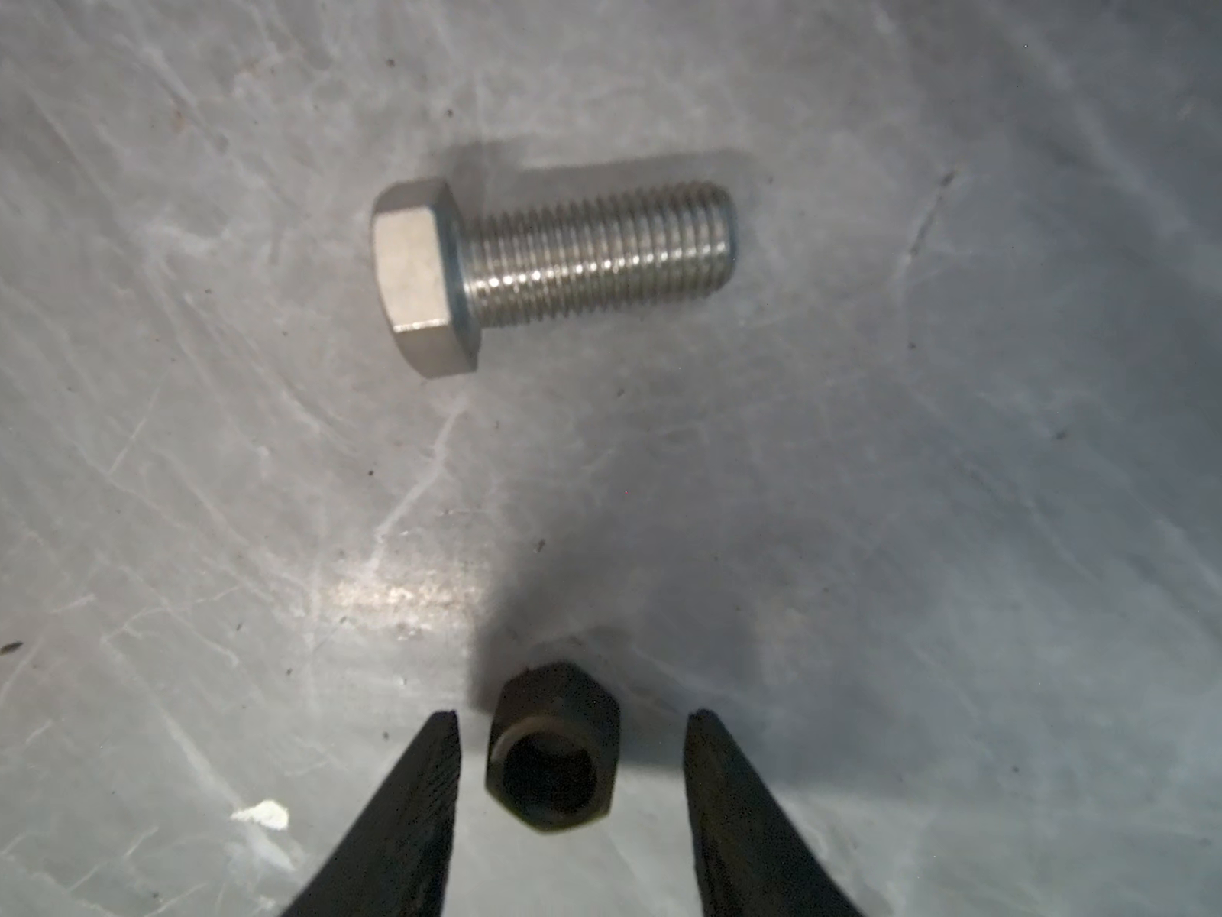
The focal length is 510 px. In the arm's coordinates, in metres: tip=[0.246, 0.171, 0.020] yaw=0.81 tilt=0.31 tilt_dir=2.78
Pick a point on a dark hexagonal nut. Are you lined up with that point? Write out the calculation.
Dark hexagonal nut: at (554, 724)
Where the gripper would land: (566, 738)
Error right in the image ≈ -0.001 m
Error up in the image ≈ 0.006 m
Image right, in the arm's axes = (cos(yaw), sin(yaw)) = (cos(0.81), sin(0.81)) = (0.689, 0.724)
Image up, in the arm's axes = (-sin(yaw), cos(yaw)) = (-0.724, 0.689)
Move = error right × image right + error up × image up = -0.001 × (0.689, 0.724) + 0.006 × (-0.724, 0.689) = (-0.005, 0.003) m
Goal = tip + move = (0.246, 0.171) + (-0.005, 0.003) = (0.241, 0.174) m
Length of the move = √((-0.005)² + 0.003²) = 0.006 m
Lined up (within 0.02 m)? 0.006 < 0.02, so yes
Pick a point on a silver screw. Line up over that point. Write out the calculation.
Silver screw: at (641, 246)
Where the gripper would land: (566, 738)
Error right in the image ≈ 0.012 m
Error up in the image ≈ 0.079 m
Image right, in the arm's axes = (cos(yaw), sin(yaw)) = (cos(0.81), sin(0.81)) = (0.689, 0.724)
Image up, in the arm's axes = (-sin(yaw), cos(yaw)) = (-0.724, 0.689)
Move = error right × image right + error up × image up = 0.012 × (0.689, 0.724) + 0.079 × (-0.724, 0.689) = (-0.049, 0.063) m
Goal = tip + move = (0.246, 0.171) + (-0.049, 0.063) = (0.197, 0.234) m
Length of the move = √((-0.049)² + 0.063²) = 0.080 m
Lined up to begin with (within 0.02 m)? 0.080 ≥ 0.02, so no
